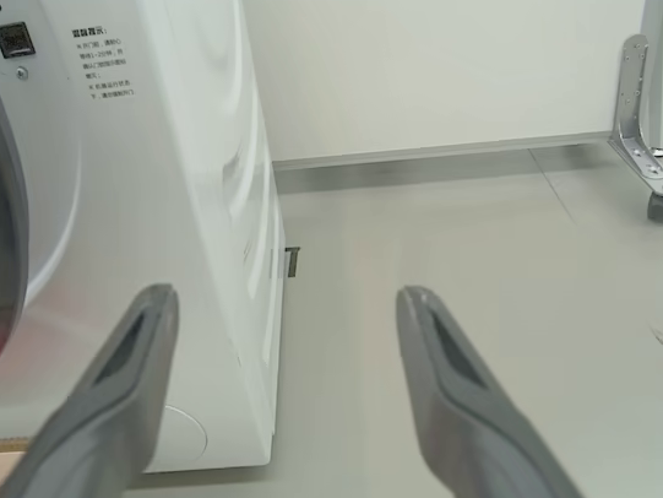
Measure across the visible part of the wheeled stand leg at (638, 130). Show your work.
Physical span ~ 24.9 cm
Edge pixels: (621, 61), (661, 223)
Apparent span = sqrt((661 - 621)**2 + (223 - 61)**2) = 167 px
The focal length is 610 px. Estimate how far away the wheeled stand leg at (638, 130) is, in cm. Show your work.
Distance = focal length * physical span / apparent span = 610 * 24.9 / 167 = 91.0 cm
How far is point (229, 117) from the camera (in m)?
0.568
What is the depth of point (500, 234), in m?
0.897
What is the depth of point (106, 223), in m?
0.430
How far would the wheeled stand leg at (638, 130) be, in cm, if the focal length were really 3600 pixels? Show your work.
Distance = focal length * physical span / apparent span = 3600 * 24.9 / 167 = 536.8 cm
